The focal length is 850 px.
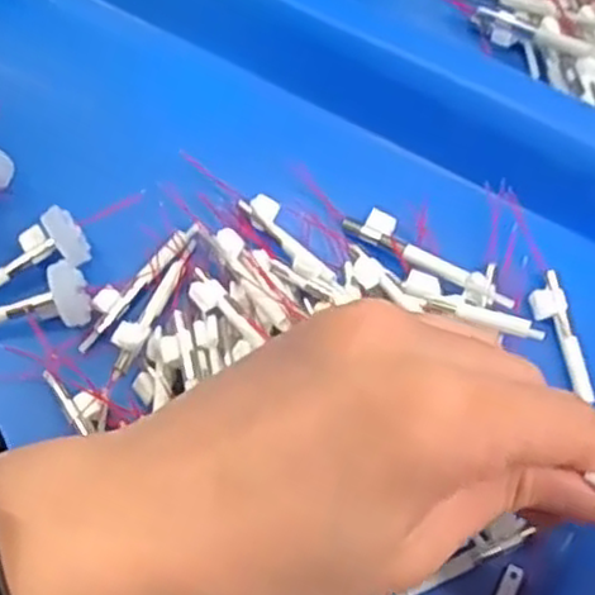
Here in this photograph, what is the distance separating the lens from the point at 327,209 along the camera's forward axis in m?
0.296

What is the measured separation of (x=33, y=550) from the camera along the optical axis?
168 mm

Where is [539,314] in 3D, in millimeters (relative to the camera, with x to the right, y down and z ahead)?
(76, 7, 285)

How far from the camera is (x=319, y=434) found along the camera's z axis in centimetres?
16.7

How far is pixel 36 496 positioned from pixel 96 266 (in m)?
0.119

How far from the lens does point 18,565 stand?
165 mm

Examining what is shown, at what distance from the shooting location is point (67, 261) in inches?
10.69

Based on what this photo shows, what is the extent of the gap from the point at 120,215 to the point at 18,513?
136 mm

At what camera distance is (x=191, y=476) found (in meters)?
0.175

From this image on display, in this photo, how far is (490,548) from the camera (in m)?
0.251

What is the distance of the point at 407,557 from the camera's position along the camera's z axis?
180mm

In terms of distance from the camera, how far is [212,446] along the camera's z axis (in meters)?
0.178

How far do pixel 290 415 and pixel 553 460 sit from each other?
2.26 inches

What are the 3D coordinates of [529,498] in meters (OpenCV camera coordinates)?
(0.052, 0.047, 0.199)

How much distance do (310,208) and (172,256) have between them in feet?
0.161

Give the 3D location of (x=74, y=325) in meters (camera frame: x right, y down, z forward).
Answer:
(-0.073, 0.009, 0.270)
